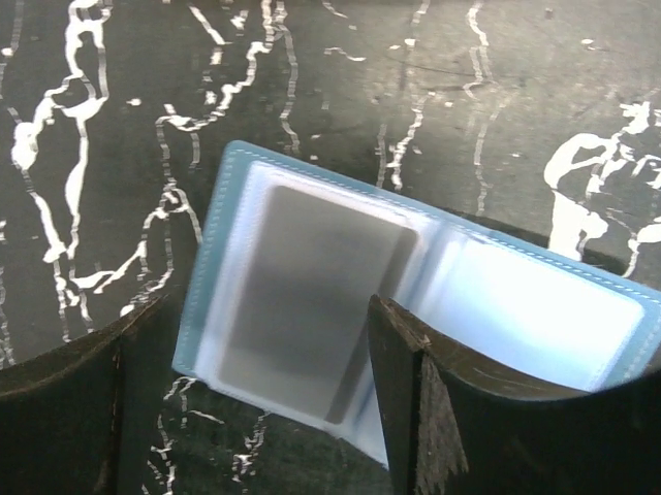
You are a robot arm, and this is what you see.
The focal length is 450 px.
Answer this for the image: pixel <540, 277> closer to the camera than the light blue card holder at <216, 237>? yep
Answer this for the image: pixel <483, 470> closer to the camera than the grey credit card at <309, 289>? yep
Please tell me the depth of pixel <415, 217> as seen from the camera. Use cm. Approximately 16.5cm.
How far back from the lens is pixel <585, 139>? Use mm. 155mm from the camera.
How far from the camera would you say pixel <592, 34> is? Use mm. It's 147mm away.
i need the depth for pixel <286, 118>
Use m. I'd say 0.166m.
